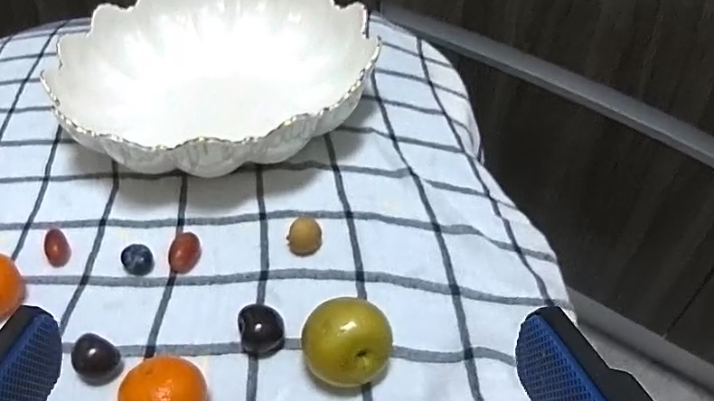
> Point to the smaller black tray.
can't see any smaller black tray
> Give the pixel coordinates of a bowl.
(209, 72)
